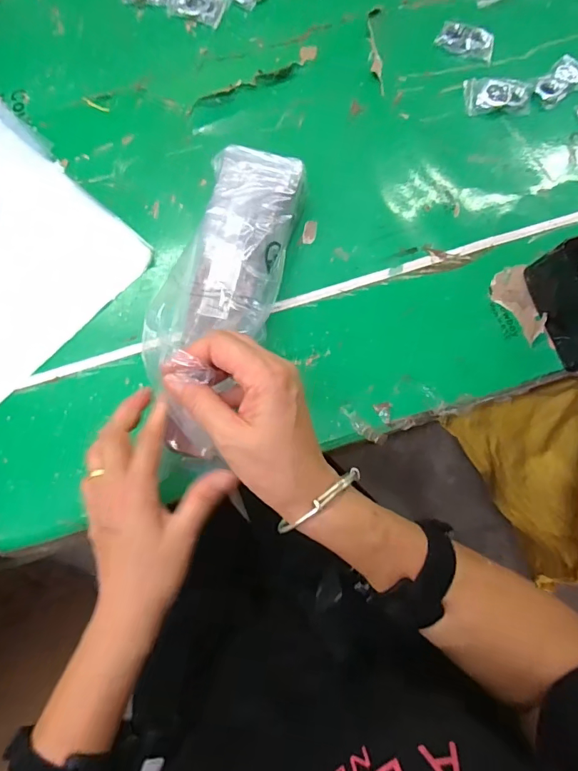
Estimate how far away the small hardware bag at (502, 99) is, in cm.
50.6
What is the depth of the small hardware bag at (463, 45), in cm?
52.6
